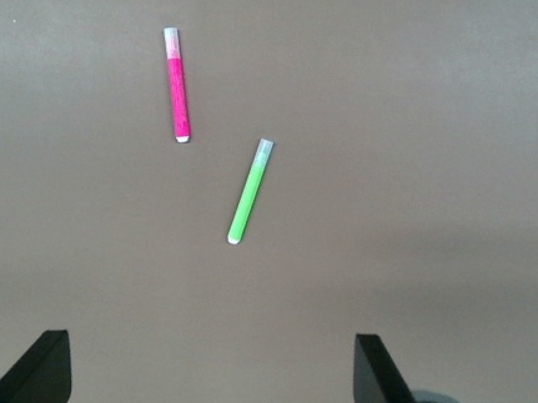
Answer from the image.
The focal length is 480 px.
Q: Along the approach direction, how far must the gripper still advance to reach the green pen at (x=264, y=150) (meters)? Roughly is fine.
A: 0.42
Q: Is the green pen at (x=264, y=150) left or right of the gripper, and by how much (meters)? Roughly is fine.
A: 0.03 right
